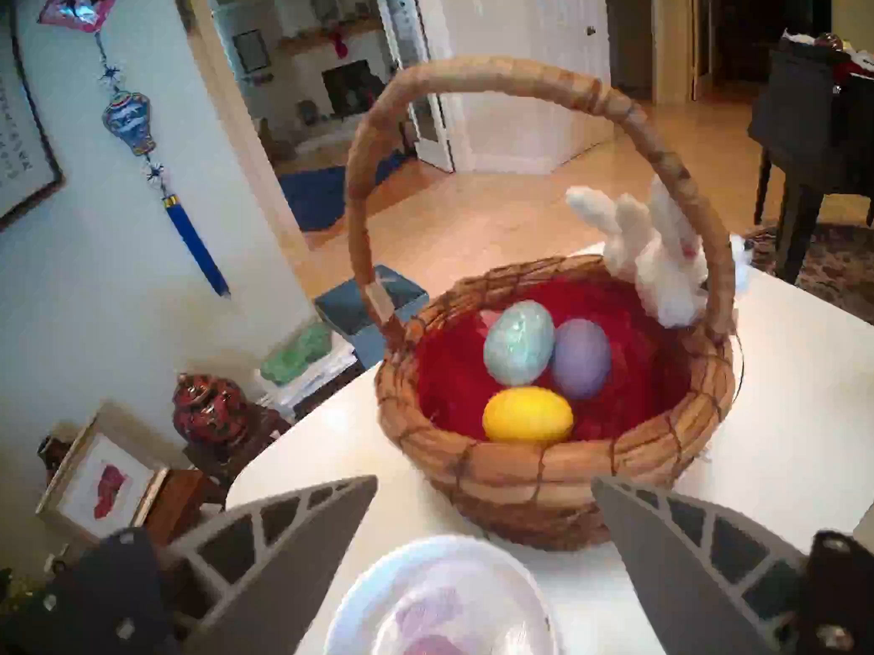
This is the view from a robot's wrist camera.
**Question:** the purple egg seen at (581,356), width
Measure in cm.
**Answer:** Maybe 3.7 centimeters.

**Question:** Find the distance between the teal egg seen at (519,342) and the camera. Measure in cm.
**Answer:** Estimated at 23.7 centimeters.

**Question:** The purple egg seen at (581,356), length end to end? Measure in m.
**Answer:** It measures roughly 0.052 meters.

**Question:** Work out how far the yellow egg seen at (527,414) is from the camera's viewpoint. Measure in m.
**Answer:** The yellow egg seen at (527,414) sits about 0.231 meters away.

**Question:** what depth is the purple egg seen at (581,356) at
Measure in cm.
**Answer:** It's roughly 24.6 centimeters from the lens.

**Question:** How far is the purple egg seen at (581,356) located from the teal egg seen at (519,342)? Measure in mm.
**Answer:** Roughly 40 millimeters.

